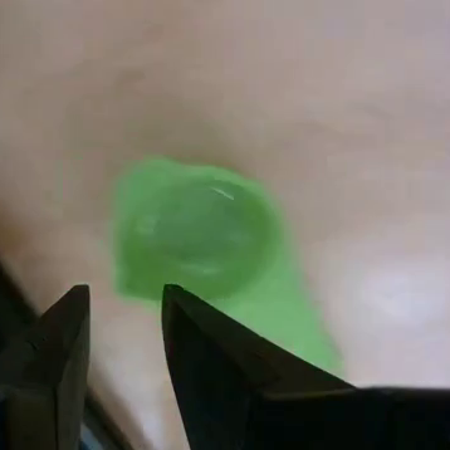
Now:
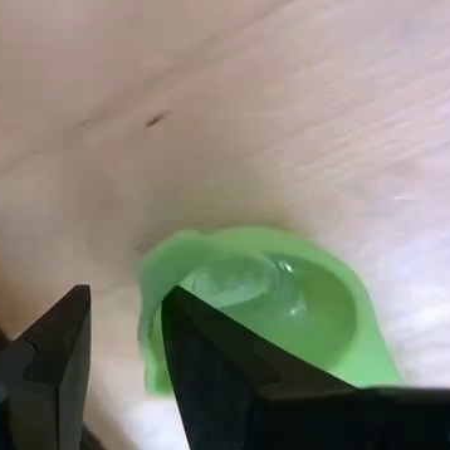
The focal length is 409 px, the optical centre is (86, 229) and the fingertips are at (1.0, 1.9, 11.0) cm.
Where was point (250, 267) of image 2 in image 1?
[201, 195]
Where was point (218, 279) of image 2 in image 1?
[176, 203]
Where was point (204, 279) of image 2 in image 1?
[166, 202]
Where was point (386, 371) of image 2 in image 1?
[299, 301]
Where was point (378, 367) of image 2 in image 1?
[292, 295]
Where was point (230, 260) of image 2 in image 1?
[188, 188]
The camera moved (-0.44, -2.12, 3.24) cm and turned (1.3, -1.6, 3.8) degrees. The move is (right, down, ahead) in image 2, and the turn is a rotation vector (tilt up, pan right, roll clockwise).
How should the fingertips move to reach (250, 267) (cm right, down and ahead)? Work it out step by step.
In image 1: (201, 195)
Lens distortion: small
With the camera's turn undone = (201, 195) rotated by (-1.3, 1.6, -3.8) degrees = (211, 196)
Shift in y = 196 − 267 = -71 px
Pixels from centre = 196 − 229 = -33 px
Depth = (focal length × move down − pixels from centre × move ahead) ÷ shift = (409 × (-2.12) − (-33) × 3.24) ÷ (-71) = (-867.08 − (-106.92)) ÷ (-71) = -760.16 ÷ (-71) = 10.7 cm
Right of the camera = (x − centre x) × depth ÷ focal length = (250 − 86) × 10.7 ÷ 409 = 4.3 cm
Down from the camera = (y − centre y) × depth ÷ focal length = (267 − 229) × 10.7 ÷ 409 = 1.0 cm
Offset = (right, down, depth) − fingertips = (4.3, 1.0, 10.7) − (1.0, 1.9, 11.0) = (3.3, -0.9, -0.3) cm
Between the fingers? maybe
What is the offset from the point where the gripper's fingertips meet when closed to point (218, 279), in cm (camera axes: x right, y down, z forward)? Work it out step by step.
In image 1: (176, 203)
Lens distortion: small
With the camera's turn undone = (176, 203) rotated by (-1.3, 1.6, -3.8) degrees = (186, 206)
Shift in y = 206 − 279 = -73 px
Pixels from centre = 206 − 229 = -23 px
Depth = (focal length × move down − pixels from centre × move ahead) ÷ shift = (409 × (-2.12) − (-23) × 3.24) ÷ (-73) = (-867.08 − (-74.52)) ÷ (-73) = -792.56 ÷ (-73) = 10.9 cm
Right of the camera = (x − centre x) × depth ÷ focal length = (218 − 86) × 10.9 ÷ 409 = 3.5 cm
Down from the camera = (y − centre y) × depth ÷ focal length = (279 − 229) × 10.9 ÷ 409 = 1.3 cm
Offset = (right, down, depth) − fingertips = (3.5, 1.3, 10.9) − (1.0, 1.9, 11.0) = (2.5, -0.6, -0.1) cm
Between the fingers? maybe
